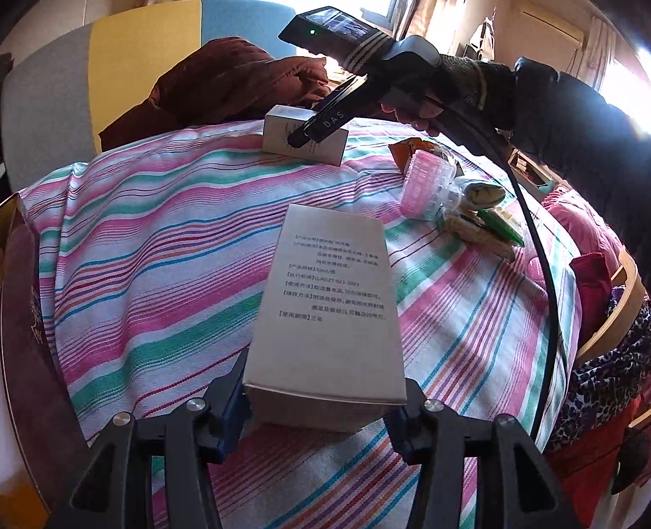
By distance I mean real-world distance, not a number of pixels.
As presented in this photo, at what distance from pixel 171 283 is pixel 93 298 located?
0.05 meters

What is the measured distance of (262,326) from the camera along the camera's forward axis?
87 mm

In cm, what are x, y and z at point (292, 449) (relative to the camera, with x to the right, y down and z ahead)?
(-1.4, 8.0, 9.2)

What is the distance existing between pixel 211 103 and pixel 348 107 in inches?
9.91

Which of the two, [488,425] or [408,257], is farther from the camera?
[408,257]

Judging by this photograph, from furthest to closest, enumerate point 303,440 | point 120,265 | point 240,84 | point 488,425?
1. point 240,84
2. point 120,265
3. point 303,440
4. point 488,425

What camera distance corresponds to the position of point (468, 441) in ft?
0.20

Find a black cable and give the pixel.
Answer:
[552, 306]

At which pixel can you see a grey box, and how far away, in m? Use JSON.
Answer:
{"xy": [324, 302], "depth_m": 0.098}

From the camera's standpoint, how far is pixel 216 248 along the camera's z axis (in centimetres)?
16.6

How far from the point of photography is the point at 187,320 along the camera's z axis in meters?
0.12

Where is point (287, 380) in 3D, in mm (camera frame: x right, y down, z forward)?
(-11, 35, 74)

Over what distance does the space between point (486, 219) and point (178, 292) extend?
0.28m

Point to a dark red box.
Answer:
[25,328]

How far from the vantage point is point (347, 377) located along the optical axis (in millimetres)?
77

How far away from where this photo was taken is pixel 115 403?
8.0 centimetres

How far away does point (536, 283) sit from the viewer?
0.23m

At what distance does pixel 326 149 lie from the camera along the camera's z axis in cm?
28.6

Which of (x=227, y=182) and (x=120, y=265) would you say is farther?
(x=227, y=182)

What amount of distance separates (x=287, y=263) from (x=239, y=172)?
0.18m

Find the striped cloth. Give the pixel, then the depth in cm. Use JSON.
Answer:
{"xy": [149, 264], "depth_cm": 13.7}
